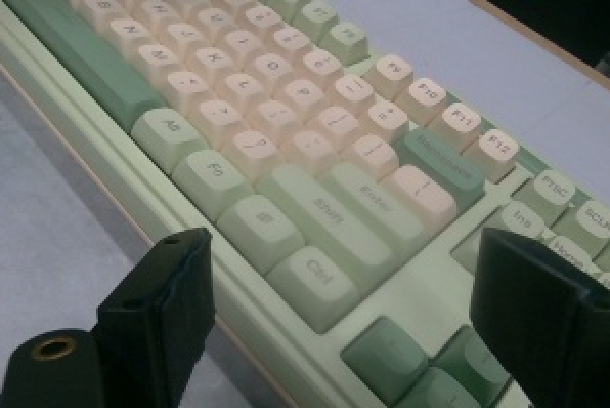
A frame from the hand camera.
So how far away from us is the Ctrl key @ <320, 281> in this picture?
It's roughly 4.9 inches from the lens.
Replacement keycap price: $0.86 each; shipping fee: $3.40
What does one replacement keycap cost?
One replacement keycap costs $0.86.
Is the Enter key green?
Yes, the Enter key is light green.
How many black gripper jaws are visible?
Two jaws
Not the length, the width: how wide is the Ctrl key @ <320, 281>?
I'd say 0.9 inches.
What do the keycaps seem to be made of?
Plastic
